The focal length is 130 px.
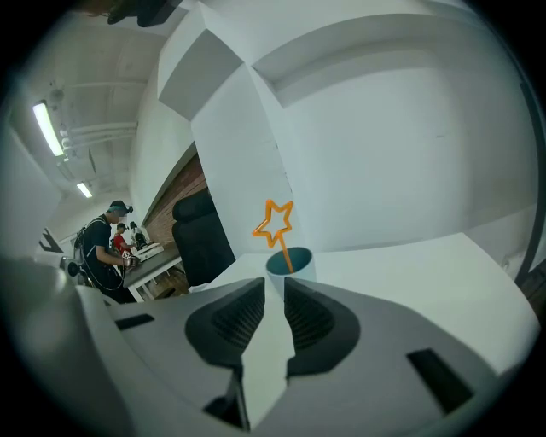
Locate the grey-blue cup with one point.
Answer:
(305, 266)

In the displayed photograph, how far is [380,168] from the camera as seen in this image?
0.364m

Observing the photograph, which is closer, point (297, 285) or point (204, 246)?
point (297, 285)

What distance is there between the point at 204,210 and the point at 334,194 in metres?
0.725

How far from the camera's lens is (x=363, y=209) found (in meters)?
0.437

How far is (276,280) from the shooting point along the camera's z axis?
0.580 ft

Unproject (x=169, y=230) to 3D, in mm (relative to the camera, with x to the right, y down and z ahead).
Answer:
(-1607, 199, 1664)

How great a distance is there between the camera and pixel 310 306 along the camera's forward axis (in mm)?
70

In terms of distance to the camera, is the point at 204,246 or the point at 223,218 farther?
the point at 204,246

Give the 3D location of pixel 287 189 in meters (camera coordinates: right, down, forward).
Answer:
(0.040, -0.081, 0.379)

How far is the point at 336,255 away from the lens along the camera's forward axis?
0.344 meters

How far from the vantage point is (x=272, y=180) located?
0.392 metres

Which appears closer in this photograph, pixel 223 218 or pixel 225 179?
pixel 225 179

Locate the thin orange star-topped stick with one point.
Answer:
(287,256)

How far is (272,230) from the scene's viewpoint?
1.498 ft

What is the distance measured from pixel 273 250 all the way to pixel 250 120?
0.464 m

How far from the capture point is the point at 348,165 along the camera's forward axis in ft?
1.362

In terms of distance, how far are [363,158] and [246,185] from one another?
17.07 inches

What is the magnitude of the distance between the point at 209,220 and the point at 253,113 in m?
0.632
